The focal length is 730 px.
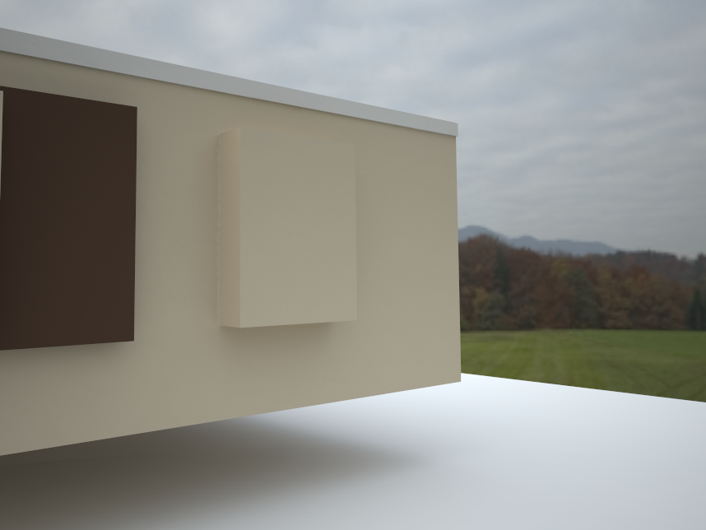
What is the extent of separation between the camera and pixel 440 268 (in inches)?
262

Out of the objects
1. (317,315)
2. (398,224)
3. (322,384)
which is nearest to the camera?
(317,315)

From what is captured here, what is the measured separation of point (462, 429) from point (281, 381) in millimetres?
3396

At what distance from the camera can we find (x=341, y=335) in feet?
19.2

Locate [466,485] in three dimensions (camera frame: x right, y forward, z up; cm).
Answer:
(91, 603, -178)

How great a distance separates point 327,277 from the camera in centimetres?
540

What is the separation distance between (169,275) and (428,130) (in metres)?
2.87

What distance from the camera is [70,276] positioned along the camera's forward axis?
4278 mm

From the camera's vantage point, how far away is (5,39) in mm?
4140

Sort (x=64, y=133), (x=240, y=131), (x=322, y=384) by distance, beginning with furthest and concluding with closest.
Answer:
(x=322, y=384) > (x=240, y=131) > (x=64, y=133)

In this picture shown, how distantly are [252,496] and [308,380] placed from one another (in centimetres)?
103

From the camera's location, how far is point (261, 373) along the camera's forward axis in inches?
210

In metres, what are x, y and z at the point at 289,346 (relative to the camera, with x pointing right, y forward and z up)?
(-0.48, 5.50, -0.60)

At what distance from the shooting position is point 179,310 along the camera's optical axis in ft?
16.1

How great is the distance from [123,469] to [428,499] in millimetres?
2786

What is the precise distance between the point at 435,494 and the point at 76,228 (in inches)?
133

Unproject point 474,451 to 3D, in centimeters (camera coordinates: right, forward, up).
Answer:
(117, 718, -179)

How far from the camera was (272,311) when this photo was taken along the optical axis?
506 centimetres

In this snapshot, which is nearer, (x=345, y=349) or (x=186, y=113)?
(x=186, y=113)

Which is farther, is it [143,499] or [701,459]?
[701,459]

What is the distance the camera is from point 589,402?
9787 mm

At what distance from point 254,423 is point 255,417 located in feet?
1.15

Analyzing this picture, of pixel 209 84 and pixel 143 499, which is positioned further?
pixel 143 499
